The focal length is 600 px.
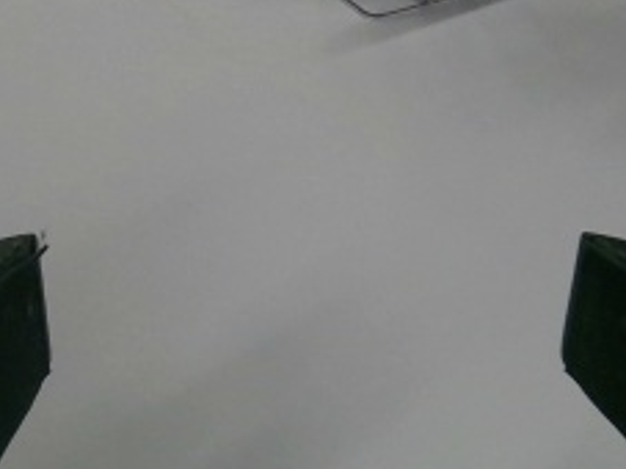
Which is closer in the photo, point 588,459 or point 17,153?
point 588,459

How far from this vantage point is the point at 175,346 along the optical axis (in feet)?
0.594

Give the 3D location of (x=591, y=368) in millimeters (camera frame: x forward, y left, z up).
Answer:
(93, -40, -20)

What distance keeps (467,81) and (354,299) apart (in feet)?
0.520

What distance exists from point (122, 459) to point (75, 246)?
3.00 inches

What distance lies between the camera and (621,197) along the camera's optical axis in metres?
0.274

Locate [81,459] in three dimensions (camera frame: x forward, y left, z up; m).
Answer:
(0.153, 0.062, -0.060)

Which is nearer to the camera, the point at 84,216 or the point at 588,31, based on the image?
the point at 84,216

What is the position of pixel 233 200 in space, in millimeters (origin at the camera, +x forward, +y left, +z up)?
(226, 31, 13)

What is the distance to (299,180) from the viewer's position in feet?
0.789

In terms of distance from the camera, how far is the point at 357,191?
24.3 centimetres

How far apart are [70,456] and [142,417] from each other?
0.070 ft

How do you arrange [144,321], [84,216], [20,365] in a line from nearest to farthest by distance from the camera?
[20,365] < [144,321] < [84,216]

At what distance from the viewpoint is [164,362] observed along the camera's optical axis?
177 mm

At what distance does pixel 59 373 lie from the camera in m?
0.167

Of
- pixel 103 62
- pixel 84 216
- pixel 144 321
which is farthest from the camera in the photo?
pixel 103 62

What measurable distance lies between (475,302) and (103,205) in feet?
0.452

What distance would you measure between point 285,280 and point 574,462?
0.335 ft

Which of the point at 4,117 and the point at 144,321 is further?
the point at 4,117

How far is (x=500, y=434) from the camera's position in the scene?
0.186 meters

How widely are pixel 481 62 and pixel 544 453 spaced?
212mm

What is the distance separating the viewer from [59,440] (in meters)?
0.155

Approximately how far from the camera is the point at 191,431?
6.49 inches
